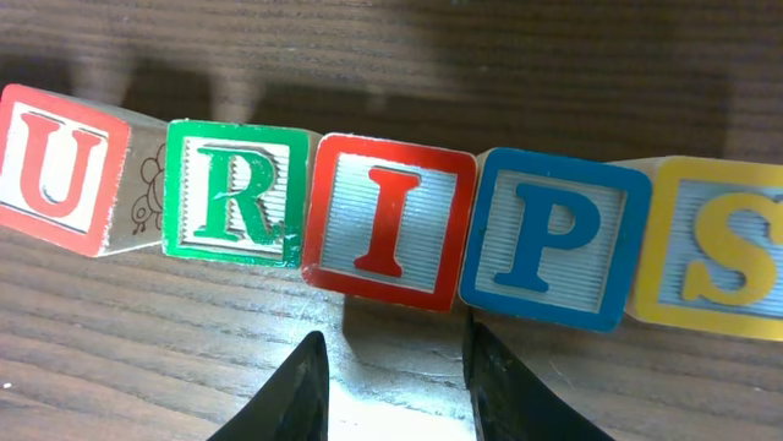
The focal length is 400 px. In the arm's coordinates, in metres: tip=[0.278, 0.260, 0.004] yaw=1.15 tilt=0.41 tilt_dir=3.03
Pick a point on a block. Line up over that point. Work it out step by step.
Block: pixel (393, 188)
Spot straight below the gripper: (394, 344)
Gap right in the picture ≈ 0.004 m
Gap up in the picture ≈ 0.041 m
Picture right, in the arm's axes = (cos(yaw), sin(yaw)) = (cos(1.15), sin(1.15)) = (0.408, 0.913)
Picture up, in the arm's axes = (-sin(yaw), cos(yaw)) = (-0.913, 0.408)
Move = gap right · picture right + gap up · picture up = 0.004 · (0.408, 0.913) + 0.041 · (-0.913, 0.408) = (-0.036, 0.020) m
Goal = tip + move = (0.278, 0.260) + (-0.036, 0.020) = (0.242, 0.280) m
Distance to move = √((-0.036)² + 0.020²) = 0.041 m
Lined up to begin with (within 0.02 m)? 0.041 ≥ 0.02, so no
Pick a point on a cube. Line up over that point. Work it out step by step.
Cube: pixel (560, 207)
Spot straight below the gripper: (394, 344)
Gap right in the picture ≈ 0.034 m
Gap up in the picture ≈ 0.037 m
Picture right, in the arm's axes = (cos(yaw), sin(yaw)) = (cos(1.15), sin(1.15)) = (0.408, 0.913)
Picture up, in the arm's axes = (-sin(yaw), cos(yaw)) = (-0.913, 0.408)
Move = gap right · picture right + gap up · picture up = 0.034 · (0.408, 0.913) + 0.037 · (-0.913, 0.408) = (-0.020, 0.046) m
Goal = tip + move = (0.278, 0.260) + (-0.020, 0.046) = (0.258, 0.306) m
Distance to move = √((-0.020)² + 0.046²) = 0.050 m
Lined up to begin with (within 0.02 m)? 0.050 ≥ 0.02, so no
